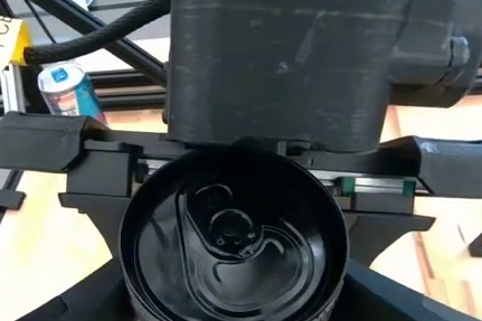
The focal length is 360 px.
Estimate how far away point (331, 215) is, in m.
0.090
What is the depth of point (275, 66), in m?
0.071
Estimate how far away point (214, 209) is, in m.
0.095
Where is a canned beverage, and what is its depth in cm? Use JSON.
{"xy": [63, 78], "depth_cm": 37.4}
